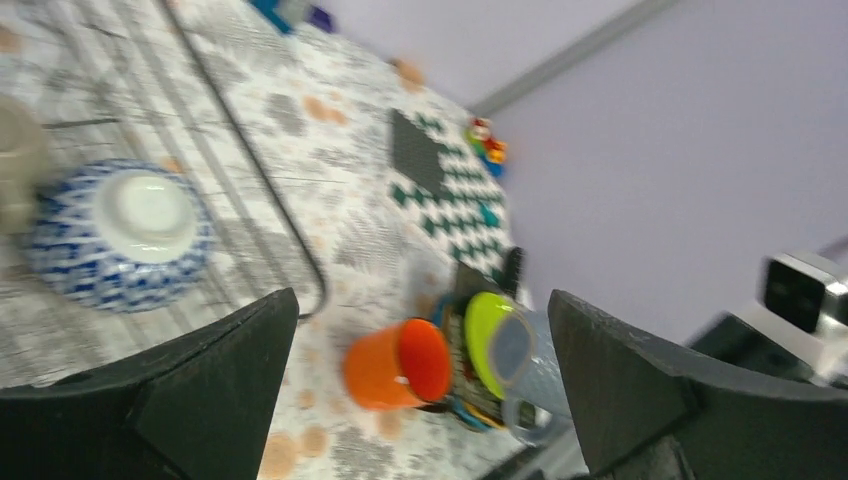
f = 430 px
(1) If the dish rack at (107, 70) swapped spots with whatever lies at the centre of the frame, would the centre item head left or right?
Solution: Left
(2) Would nudging the camera rightward bring the patterned bowl at (119, 249) closer to the middle of the view?
Solution: No
(3) A laser rangefinder at the camera fires one pulse that strikes both the orange mug and the grey cup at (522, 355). Does the reflection off the orange mug come back earlier?
Solution: No
